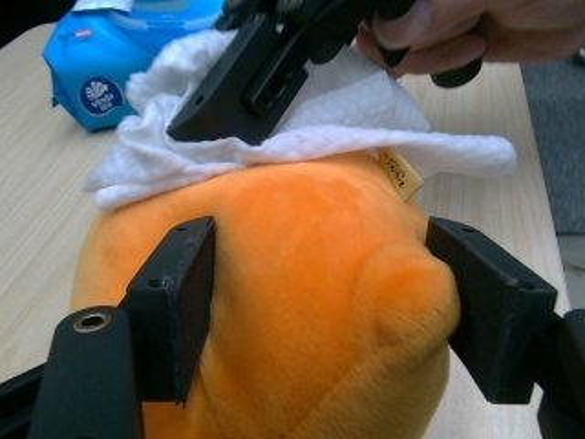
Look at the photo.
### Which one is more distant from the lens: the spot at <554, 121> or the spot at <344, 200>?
spot at <554, 121>

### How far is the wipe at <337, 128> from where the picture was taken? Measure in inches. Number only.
4.5

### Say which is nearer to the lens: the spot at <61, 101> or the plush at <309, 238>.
plush at <309, 238>

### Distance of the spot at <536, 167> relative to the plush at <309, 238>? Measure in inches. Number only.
7.5

